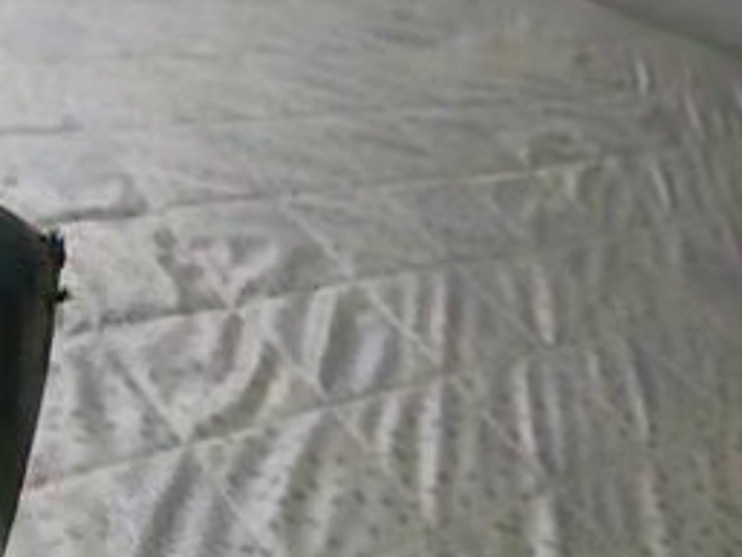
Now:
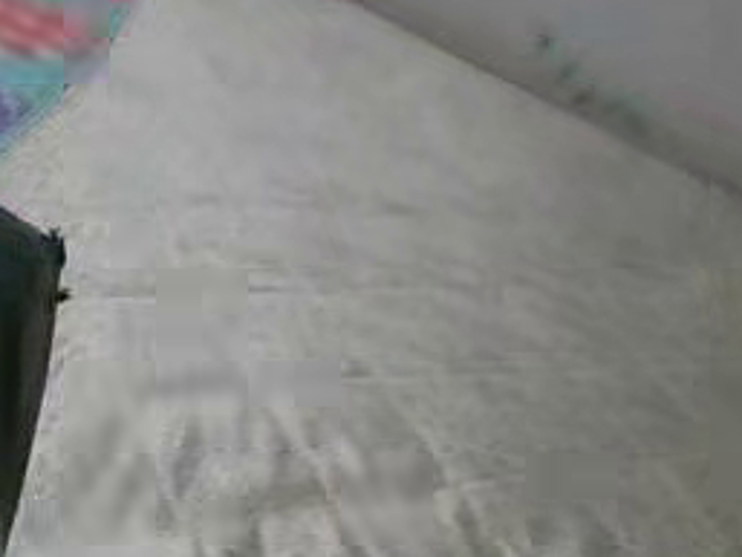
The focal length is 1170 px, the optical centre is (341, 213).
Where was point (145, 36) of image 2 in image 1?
out of view
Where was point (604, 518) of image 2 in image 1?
[311, 232]
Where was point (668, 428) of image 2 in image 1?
[398, 162]
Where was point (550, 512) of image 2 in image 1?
[253, 229]
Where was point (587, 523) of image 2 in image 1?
[291, 236]
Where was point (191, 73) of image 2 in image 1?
out of view
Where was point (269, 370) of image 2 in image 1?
out of view
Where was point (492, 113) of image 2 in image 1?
out of view
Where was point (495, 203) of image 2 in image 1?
out of view
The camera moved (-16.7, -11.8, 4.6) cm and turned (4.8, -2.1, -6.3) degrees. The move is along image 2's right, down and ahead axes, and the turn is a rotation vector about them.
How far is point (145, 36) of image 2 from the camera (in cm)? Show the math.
In image 1: out of view, so can't triangulate
Depth by eye ≈ 106.7 cm
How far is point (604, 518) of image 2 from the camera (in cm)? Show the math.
In image 1: (311, 232)
Lens distortion: small
Corrected for the turn = (311, 232) rotated by (-4.8, 2.1, 6.3) degrees = (346, 329)
Shift in x = 346 - 604 = -258 px
Pixels from centre = 346 - 341 = 5 px
Depth = (focal length * move right - pixels from centre * move ahead) / shift = (1170 * (-16.7) - 5 * 4.6) / (-258) = (-19539 - 23) / (-258) = -19562 / (-258) = 75.8 cm
